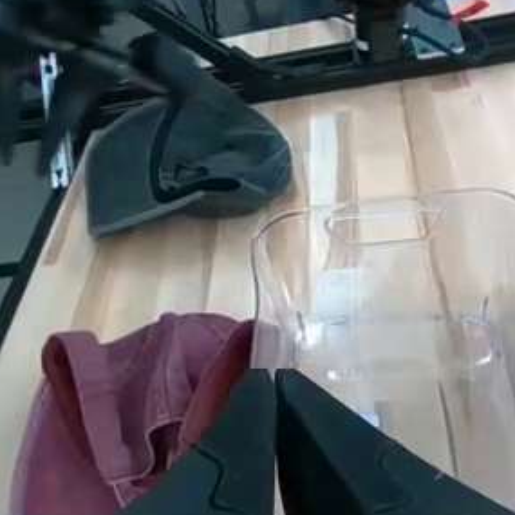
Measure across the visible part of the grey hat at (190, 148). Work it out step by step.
Physical size ≈ 21.3 cm
Opposite edges: (87, 163), (280, 136)
Size in pixels = √((280 - 87)² + (163 - 136)²) = 195 px
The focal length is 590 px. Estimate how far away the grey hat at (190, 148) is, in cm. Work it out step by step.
Depth = focal length · physical size / size in pixels = 590 · 21.3 / 195 = 64.4 cm
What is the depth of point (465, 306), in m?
0.436
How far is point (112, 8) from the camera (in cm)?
32.0
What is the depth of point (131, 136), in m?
0.635
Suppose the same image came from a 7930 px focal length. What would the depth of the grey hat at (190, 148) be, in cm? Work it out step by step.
Depth = focal length · physical size / size in pixels = 7930 · 21.3 / 195 = 866.2 cm
